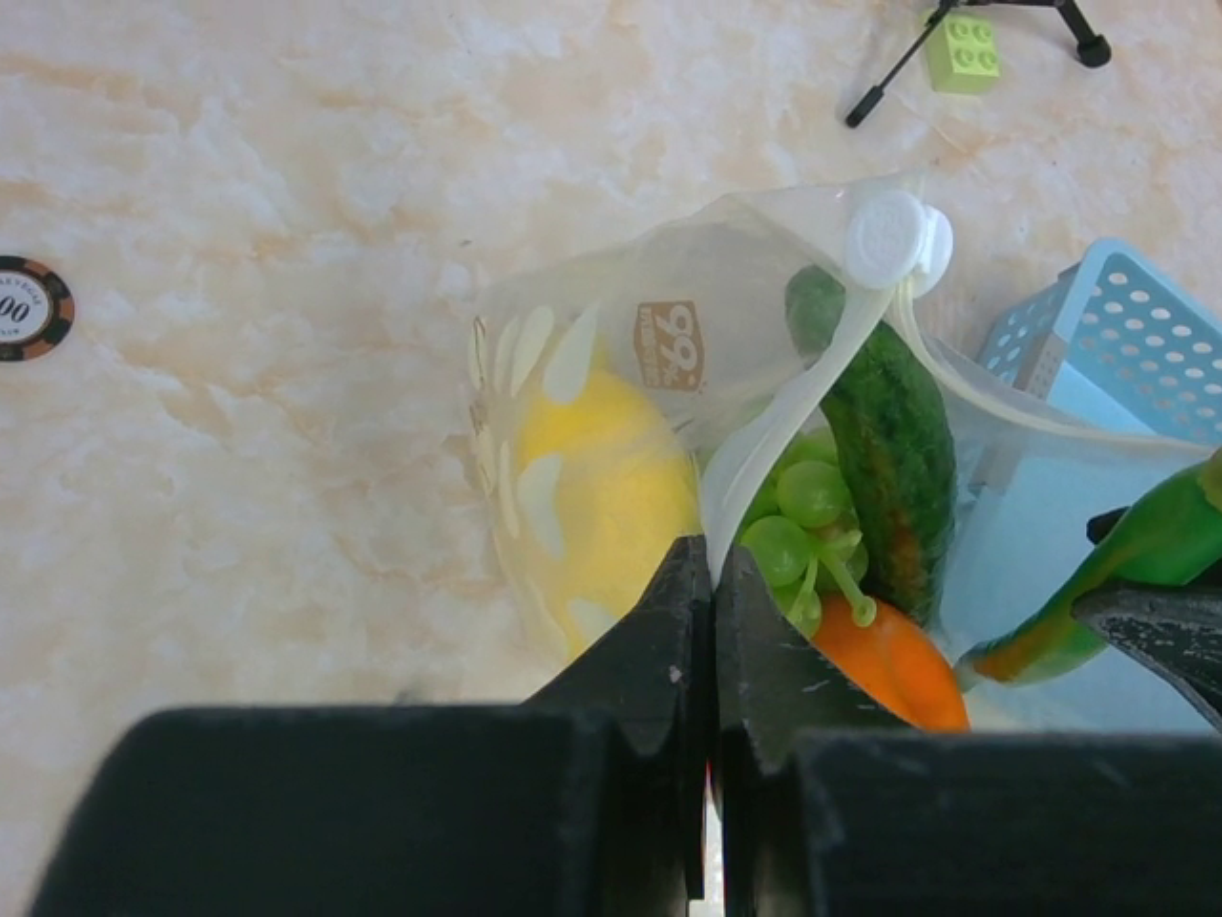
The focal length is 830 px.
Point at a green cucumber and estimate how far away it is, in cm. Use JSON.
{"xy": [884, 402], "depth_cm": 18.0}
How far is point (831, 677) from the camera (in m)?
0.086
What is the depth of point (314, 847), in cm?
3.1
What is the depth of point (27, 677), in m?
0.286
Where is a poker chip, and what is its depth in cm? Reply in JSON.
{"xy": [2, 297], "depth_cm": 30.0}
